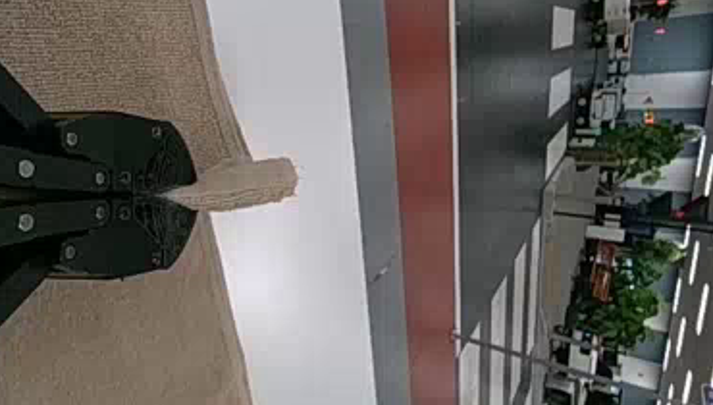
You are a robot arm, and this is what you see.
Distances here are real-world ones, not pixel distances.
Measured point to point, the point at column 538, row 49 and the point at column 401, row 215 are 3.76 metres apart.
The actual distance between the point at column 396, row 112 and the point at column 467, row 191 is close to 1.41 metres.
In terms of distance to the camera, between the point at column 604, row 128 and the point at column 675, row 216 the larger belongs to the point at column 604, row 128.
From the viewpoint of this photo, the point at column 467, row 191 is 3.49 metres away.
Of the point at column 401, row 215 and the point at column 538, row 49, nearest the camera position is the point at column 401, row 215.
